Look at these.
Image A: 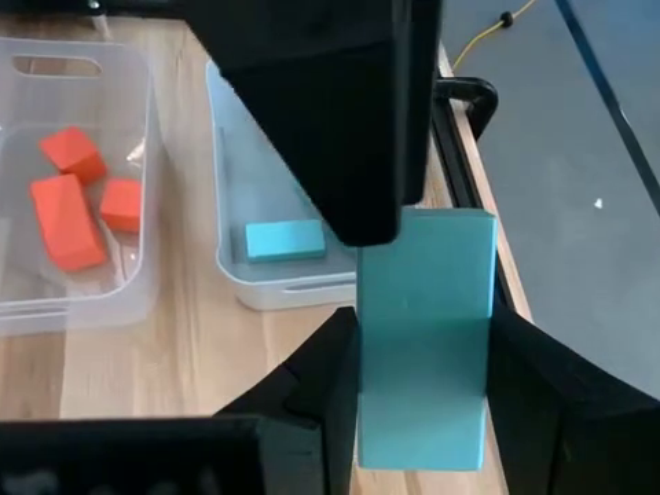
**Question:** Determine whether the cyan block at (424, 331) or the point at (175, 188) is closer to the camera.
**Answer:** The cyan block at (424, 331), I think.

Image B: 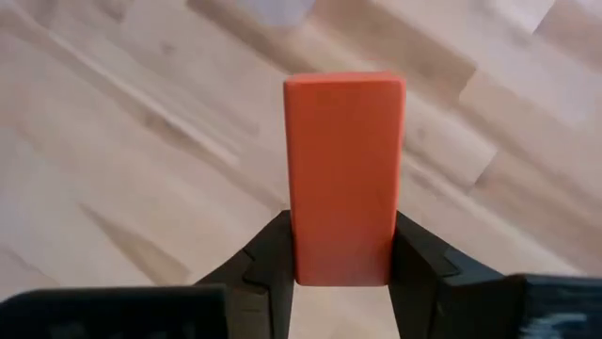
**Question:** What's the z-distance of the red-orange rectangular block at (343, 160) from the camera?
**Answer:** It's about 7.7 cm away.

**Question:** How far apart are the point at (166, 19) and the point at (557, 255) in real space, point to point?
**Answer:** It's about 37.2 cm.

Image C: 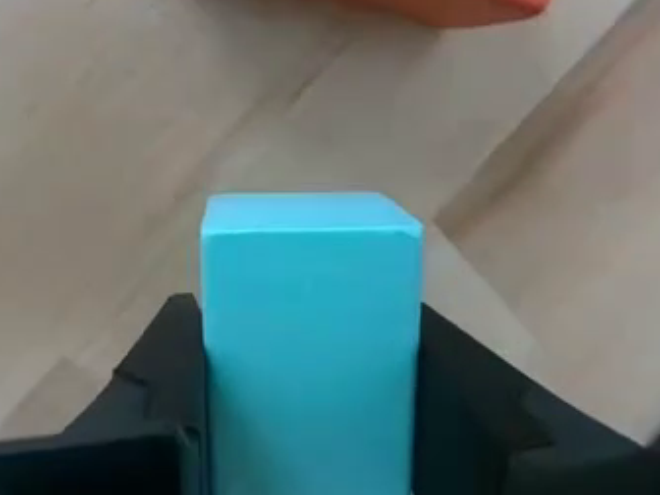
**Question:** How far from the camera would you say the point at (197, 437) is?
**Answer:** About 7.2 cm.

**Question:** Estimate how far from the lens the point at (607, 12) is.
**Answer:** About 14.3 cm.

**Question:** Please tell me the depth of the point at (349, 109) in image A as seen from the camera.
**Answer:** Approximately 6.8 cm.

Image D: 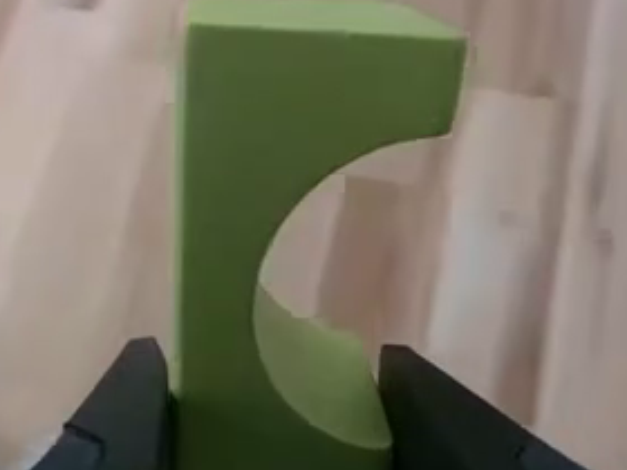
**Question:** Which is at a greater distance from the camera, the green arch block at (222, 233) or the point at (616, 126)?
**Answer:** My answer is the point at (616, 126).

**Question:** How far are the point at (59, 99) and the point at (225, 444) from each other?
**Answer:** I get 28.4 cm.

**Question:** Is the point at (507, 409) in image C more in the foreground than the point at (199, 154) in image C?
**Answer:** yes

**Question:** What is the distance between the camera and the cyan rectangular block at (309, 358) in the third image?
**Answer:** It's 8.7 cm away.

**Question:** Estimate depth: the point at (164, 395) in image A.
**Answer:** 32.2 cm.

